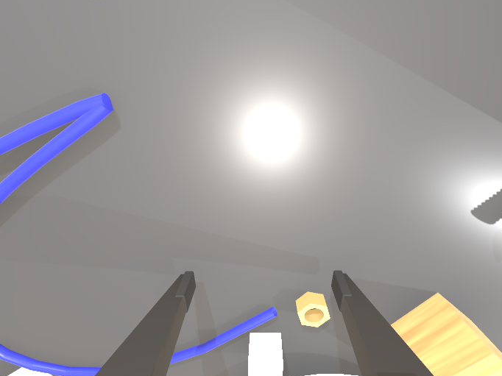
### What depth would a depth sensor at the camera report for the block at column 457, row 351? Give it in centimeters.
13.1 cm

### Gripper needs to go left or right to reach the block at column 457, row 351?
right

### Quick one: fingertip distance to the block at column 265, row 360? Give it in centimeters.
5.9 cm

